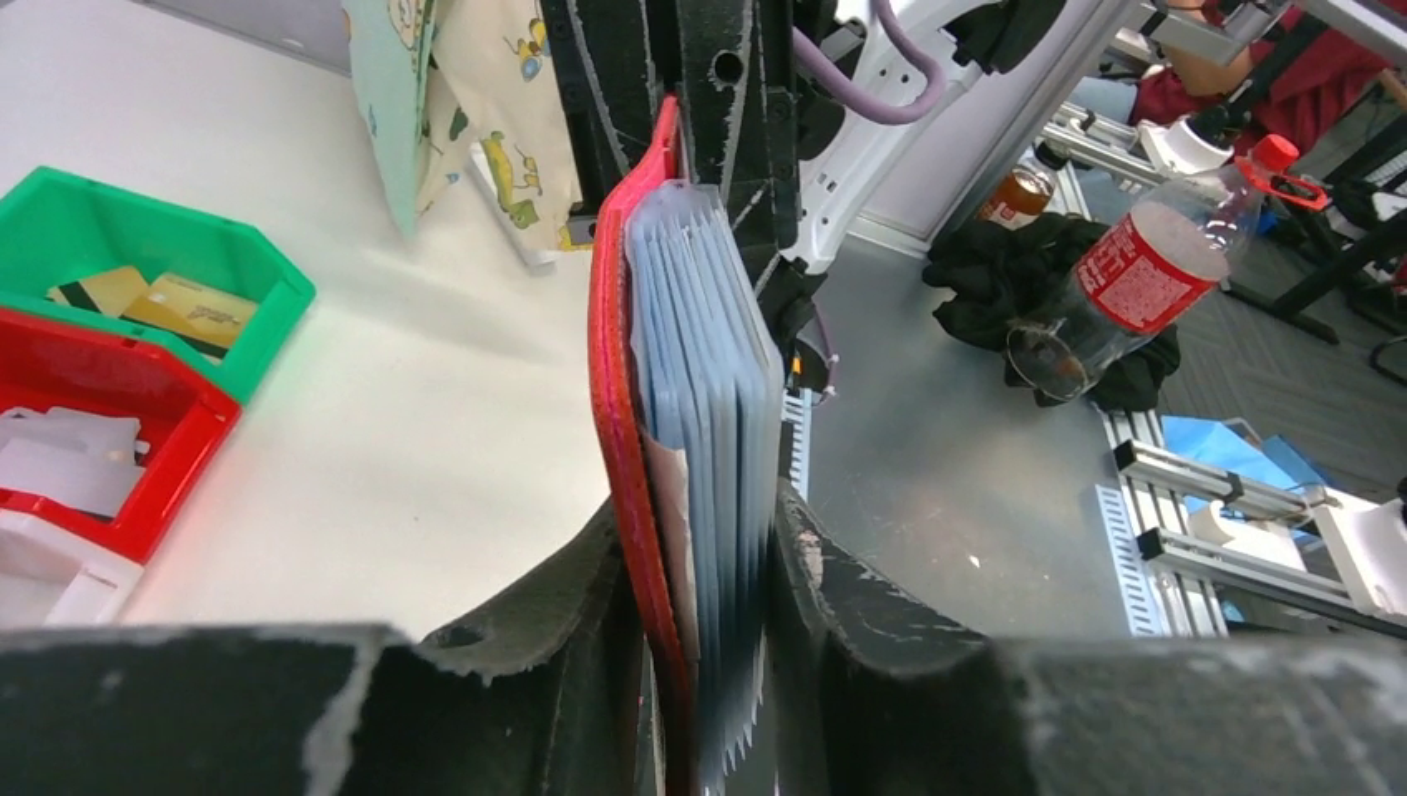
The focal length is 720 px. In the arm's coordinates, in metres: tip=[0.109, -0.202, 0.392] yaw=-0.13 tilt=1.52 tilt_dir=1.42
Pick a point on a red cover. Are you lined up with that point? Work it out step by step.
Red cover: at (608, 315)
Going straight down, the gripper lands at: (528, 780)
Error right in the picture ≈ -0.029 m, ignoring height (the point only appears right of the landing spot because of the viewpoint)
Error up in the picture ≈ -0.007 m, ignoring height (the point only appears above the landing spot because of the viewpoint)
Picture right, in the arm's axes = (cos(yaw), sin(yaw)) = (cos(-0.13), sin(-0.13)) = (0.992, -0.130)
Picture up, in the arm's axes = (-sin(yaw), cos(yaw)) = (0.130, 0.992)
Move = error right × picture right + error up × picture up = -0.029 × (0.992, -0.130) + (-0.007) × (0.130, 0.992) = (-0.030, -0.003) m
Target = tip + move = (0.109, -0.202) + (-0.030, -0.003) = (0.079, -0.205) m
Length of the move = √((-0.030)² + (-0.003)²) = 0.030 m
Lined up (within 0.02 m)? 0.030 ≥ 0.02, so no
